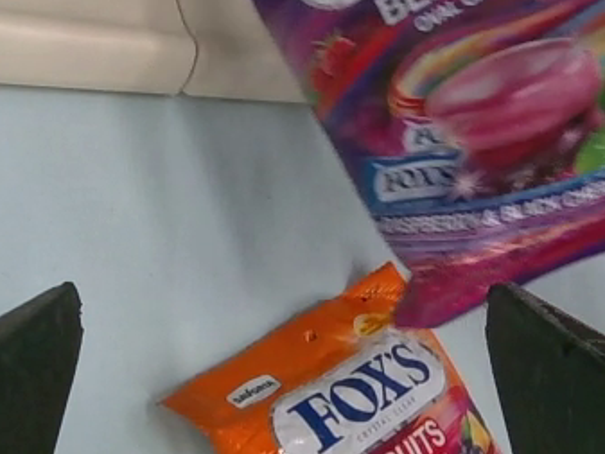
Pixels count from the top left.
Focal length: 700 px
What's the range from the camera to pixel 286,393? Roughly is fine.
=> 26 centimeters
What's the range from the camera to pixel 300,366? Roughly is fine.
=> 28 centimeters
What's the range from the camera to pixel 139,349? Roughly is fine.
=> 26 centimeters
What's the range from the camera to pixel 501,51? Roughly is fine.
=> 22 centimeters
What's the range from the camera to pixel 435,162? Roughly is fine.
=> 22 centimeters
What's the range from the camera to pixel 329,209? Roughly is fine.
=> 34 centimeters
